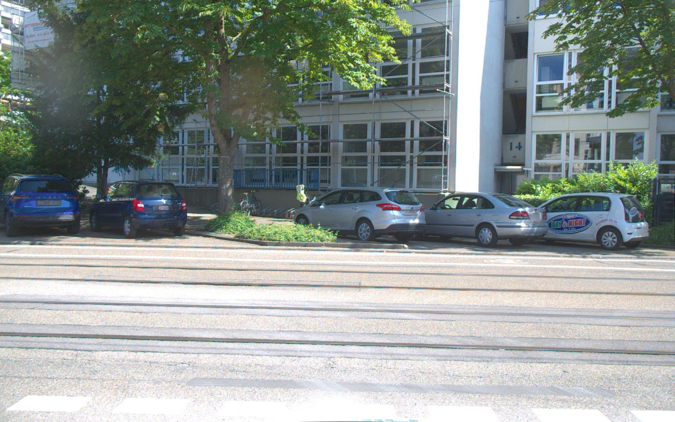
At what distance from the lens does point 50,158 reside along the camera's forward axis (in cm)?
2054

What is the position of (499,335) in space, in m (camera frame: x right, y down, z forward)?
(1.59, 1.24, 5.80)

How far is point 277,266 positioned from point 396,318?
443 centimetres

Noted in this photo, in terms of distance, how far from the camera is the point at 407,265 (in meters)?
11.2

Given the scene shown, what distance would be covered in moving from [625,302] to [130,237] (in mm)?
12144

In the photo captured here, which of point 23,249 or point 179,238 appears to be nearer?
point 23,249

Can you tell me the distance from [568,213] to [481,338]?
11363mm

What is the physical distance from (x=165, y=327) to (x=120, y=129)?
15728mm

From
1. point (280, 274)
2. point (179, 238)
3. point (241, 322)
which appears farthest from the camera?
point (179, 238)

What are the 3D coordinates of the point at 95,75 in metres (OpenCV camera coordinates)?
(-7.45, -3.78, 17.08)

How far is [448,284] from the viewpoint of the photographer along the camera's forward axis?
8.86 m

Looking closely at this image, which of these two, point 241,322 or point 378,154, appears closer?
point 241,322

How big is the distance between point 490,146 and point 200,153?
15.5 m

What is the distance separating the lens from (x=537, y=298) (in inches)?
305

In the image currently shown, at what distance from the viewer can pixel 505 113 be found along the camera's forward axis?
32.6m

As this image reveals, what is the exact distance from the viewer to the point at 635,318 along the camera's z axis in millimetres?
6714

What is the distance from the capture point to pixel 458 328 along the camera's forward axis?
237 inches

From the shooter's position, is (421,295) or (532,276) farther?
(532,276)

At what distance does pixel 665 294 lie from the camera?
8219mm

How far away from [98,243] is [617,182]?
718 inches

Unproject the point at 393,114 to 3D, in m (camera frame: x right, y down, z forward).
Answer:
(2.13, -3.74, 23.80)

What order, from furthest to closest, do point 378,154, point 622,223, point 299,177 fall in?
point 299,177 → point 378,154 → point 622,223

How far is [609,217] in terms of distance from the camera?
49.2 feet
